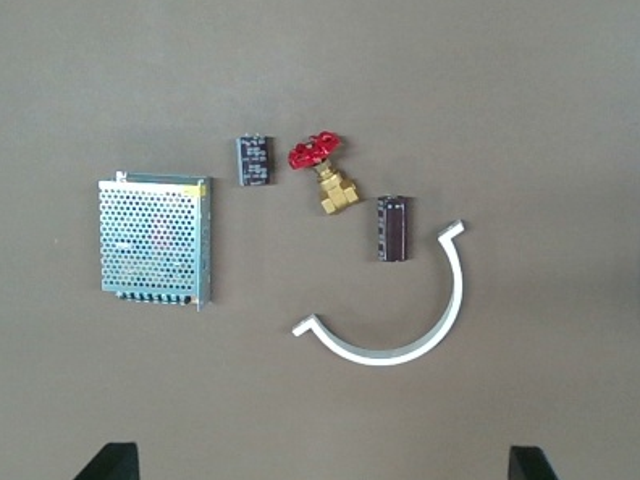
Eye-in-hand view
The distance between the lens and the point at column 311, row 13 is 59.5 cm.
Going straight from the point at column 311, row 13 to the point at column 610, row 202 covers 33.9 cm.
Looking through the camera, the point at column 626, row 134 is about 57.3 cm away.
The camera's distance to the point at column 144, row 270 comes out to 62.9 cm.
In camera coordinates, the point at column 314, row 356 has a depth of 65.4 cm.
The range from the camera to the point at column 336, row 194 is 59.8 cm.
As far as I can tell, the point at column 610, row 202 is 58.6 cm from the camera.
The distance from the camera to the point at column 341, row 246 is 63.0 cm.
